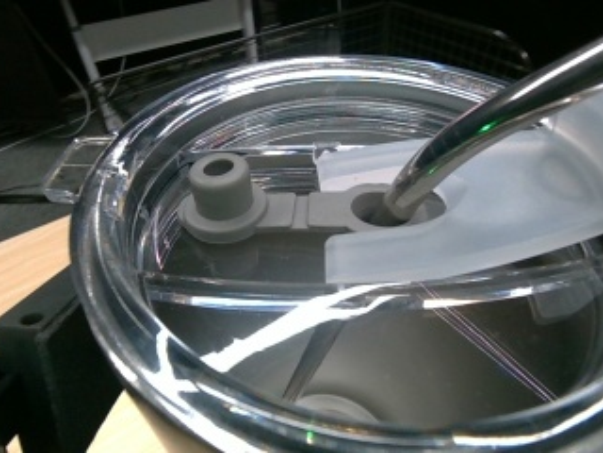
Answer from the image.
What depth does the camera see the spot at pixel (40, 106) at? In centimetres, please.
161.2 cm
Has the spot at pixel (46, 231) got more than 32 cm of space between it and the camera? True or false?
True
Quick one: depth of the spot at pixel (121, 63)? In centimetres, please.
195.6 cm
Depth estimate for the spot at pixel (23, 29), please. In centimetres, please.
141.8 cm
